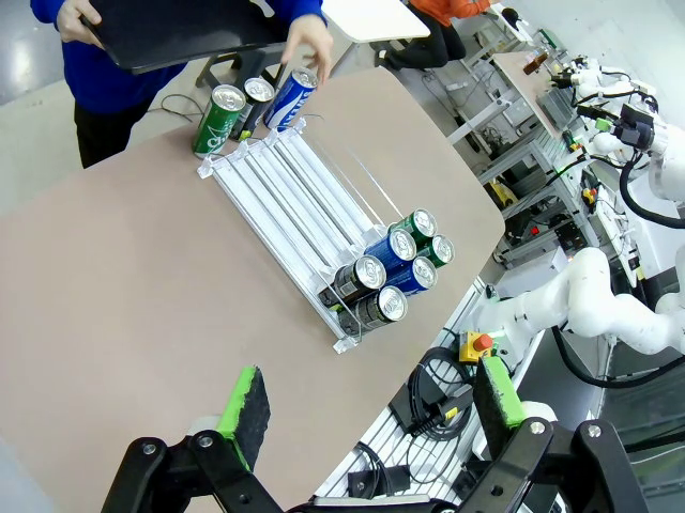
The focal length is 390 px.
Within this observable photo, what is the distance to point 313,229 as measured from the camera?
26.48 inches

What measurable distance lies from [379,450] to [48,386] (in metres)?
0.634

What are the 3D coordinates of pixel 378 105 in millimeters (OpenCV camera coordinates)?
(93, -400, 937)

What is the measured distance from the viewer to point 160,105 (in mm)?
1600

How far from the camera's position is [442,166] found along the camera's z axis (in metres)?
0.987

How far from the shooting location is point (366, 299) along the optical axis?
0.562 metres

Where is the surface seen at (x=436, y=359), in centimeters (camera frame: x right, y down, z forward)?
(23.5, 24.6, 92.9)

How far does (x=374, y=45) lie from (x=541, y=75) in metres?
1.407

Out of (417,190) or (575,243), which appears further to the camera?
(575,243)

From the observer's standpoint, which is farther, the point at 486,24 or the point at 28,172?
the point at 486,24

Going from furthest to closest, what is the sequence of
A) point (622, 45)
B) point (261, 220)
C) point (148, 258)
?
point (622, 45) → point (261, 220) → point (148, 258)

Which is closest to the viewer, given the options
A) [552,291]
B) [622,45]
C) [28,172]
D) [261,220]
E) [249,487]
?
[249,487]

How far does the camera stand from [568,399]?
1.056 m

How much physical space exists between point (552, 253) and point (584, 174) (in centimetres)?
54.2

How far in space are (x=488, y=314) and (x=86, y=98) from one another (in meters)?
1.180

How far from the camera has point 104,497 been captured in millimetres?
354

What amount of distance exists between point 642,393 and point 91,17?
324.7cm

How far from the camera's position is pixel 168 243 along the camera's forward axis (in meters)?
0.528

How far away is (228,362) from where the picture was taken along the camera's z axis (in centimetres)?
51.6

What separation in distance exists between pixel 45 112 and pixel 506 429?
191.7 cm

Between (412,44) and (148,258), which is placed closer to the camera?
(148,258)

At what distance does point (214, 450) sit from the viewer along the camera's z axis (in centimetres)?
9.2

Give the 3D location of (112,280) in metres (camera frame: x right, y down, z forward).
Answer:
(-0.311, 0.026, 0.464)
